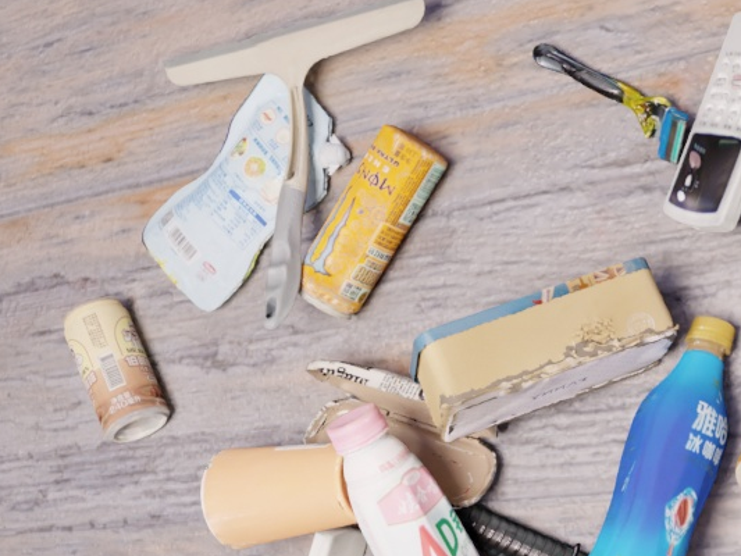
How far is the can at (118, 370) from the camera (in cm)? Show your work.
Edge pixels: (89, 301), (145, 438)
Real size: about 12.7 cm
Size in pixels = sqrt((145 - 89)^2 + (438 - 301)^2) = 148 px
Focal length: about 1280 px
Distance from the camera = focal length * real size / size in pixels = 1280 * 12.7 / 148 = 109.8 cm
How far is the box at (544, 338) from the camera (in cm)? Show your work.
Edge pixels: (421, 391), (666, 304)
Real size: about 17.5 cm
Size in pixels = sqrt((666 - 421)^2 + (391 - 304)^2) = 260 px
Distance from the camera = focal length * real size / size in pixels = 1280 * 17.5 / 260 = 86.2 cm
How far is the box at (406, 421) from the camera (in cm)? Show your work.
Edge pixels: (307, 372), (498, 456)
Real size: about 15.5 cm
Size in pixels = sqrt((498 - 307)^2 + (456 - 372)^2) = 209 px
Distance from the camera = focal length * real size / size in pixels = 1280 * 15.5 / 209 = 94.9 cm
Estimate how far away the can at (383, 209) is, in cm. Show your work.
Edge pixels: (418, 139), (314, 307)
Real size: about 15.2 cm
Size in pixels = sqrt((418 - 314)^2 + (307 - 139)^2) = 198 px
Distance from the camera = focal length * real size / size in pixels = 1280 * 15.2 / 198 = 98.3 cm
